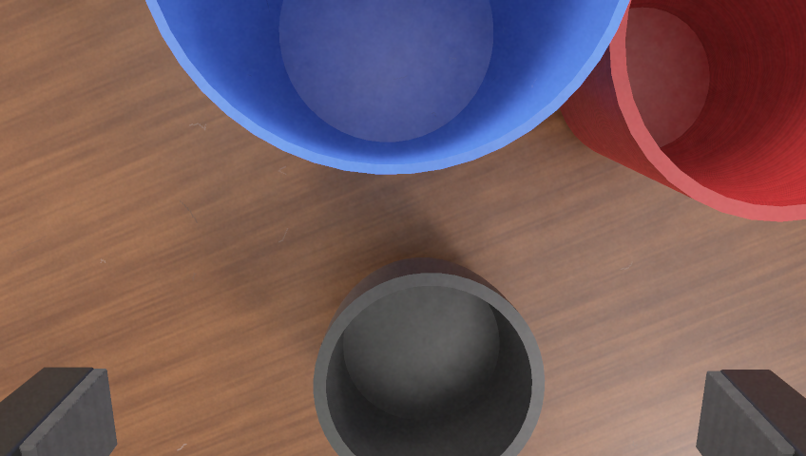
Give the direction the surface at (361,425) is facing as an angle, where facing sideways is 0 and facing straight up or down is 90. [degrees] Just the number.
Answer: 3
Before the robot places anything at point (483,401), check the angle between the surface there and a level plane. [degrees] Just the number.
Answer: 83
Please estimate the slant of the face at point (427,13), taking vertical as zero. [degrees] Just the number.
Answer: 90
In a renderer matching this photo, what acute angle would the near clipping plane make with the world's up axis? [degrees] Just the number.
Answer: 83
